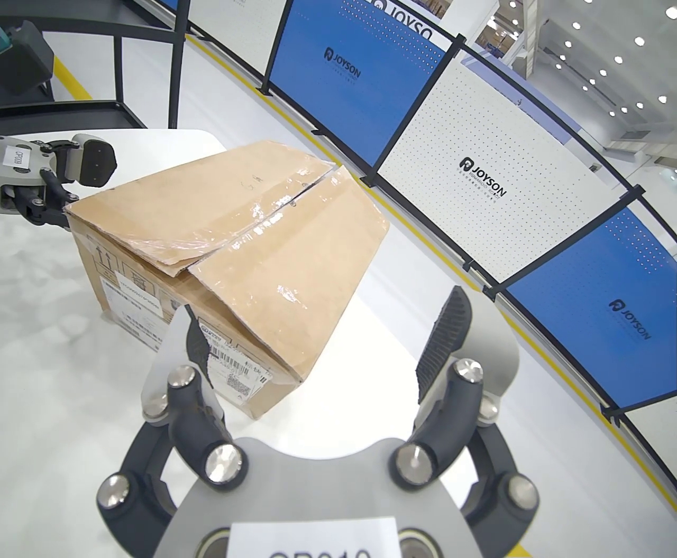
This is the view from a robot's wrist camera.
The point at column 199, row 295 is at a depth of 0.2 m.
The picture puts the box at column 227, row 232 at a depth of 0.2 m.
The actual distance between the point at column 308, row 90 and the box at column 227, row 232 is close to 2.7 m.
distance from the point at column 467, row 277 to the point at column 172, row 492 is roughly 2.3 m
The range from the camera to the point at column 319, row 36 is 2.0 m.
